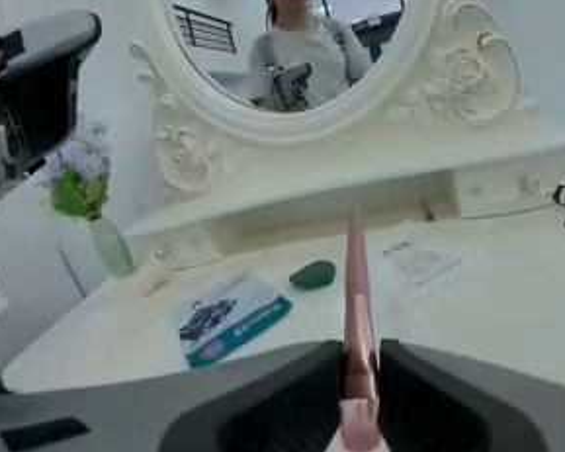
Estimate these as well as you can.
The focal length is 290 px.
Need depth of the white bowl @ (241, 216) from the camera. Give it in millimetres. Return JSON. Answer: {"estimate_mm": null}
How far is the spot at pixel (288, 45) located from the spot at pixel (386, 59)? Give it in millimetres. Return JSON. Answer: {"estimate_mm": 684}
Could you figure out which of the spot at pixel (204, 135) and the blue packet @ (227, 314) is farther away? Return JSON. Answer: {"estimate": "spot at pixel (204, 135)"}
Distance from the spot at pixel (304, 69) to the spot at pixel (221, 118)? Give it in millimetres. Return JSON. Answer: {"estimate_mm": 380}
